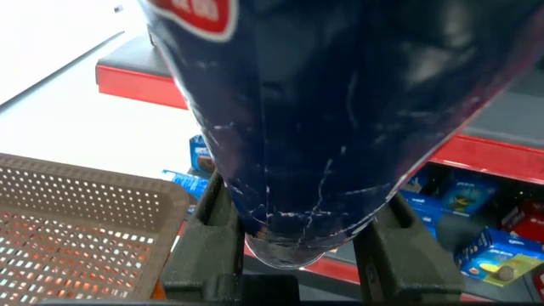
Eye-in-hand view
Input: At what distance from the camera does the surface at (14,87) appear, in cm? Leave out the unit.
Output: 145.8
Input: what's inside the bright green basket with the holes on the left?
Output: the basket is brown, not green, and looks empty
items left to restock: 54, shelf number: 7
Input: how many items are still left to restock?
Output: 54 items
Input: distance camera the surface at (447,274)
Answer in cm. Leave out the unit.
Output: 6.8
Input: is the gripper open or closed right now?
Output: closed around a dark object
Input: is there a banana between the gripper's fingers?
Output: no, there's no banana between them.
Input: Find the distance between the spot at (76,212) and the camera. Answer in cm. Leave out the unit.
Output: 34.0
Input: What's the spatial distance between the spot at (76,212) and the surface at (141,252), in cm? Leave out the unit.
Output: 9.5
